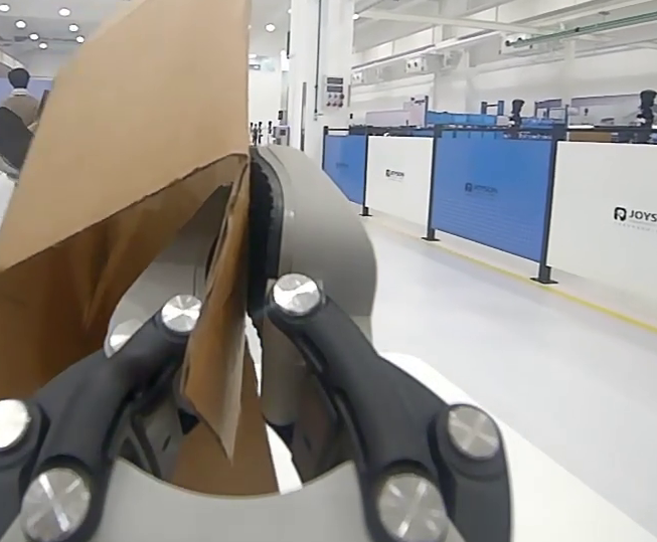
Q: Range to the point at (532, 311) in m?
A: about 3.60 meters
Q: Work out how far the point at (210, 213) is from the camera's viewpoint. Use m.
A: about 0.11 meters
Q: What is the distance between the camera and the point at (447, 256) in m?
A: about 4.81 meters
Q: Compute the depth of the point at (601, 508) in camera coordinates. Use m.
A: about 0.62 meters
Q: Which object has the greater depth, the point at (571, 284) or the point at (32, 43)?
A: the point at (32, 43)
